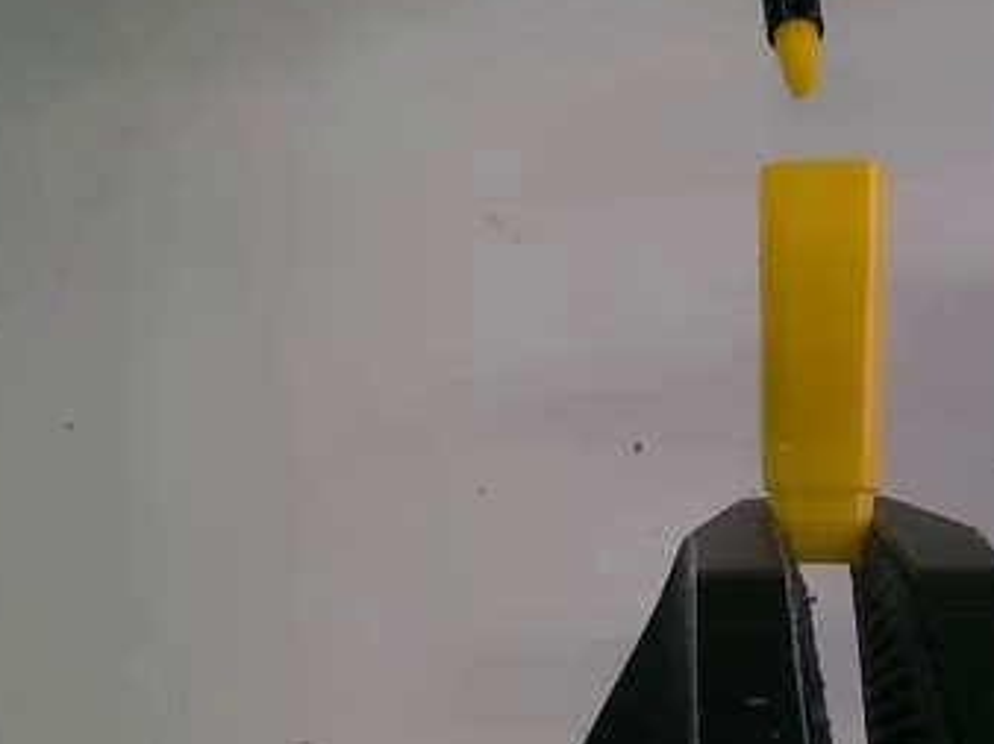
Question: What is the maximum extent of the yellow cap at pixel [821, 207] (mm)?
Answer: 33

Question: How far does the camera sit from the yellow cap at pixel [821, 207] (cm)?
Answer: 9.6

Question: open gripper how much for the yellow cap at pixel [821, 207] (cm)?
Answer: 1.0

